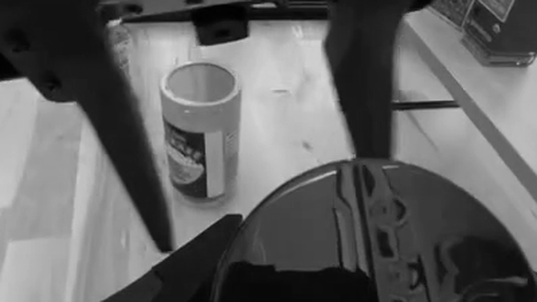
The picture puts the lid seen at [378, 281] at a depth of 0.060 m.
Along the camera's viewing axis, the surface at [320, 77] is 0.547 m out.
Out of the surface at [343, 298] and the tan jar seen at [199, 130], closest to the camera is the surface at [343, 298].
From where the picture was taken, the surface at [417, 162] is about 0.446 m away.
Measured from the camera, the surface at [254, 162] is 0.427 m away.
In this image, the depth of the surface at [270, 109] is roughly 0.489 m.
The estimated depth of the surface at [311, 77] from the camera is 0.545 m.
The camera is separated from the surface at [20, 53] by 0.129 m.
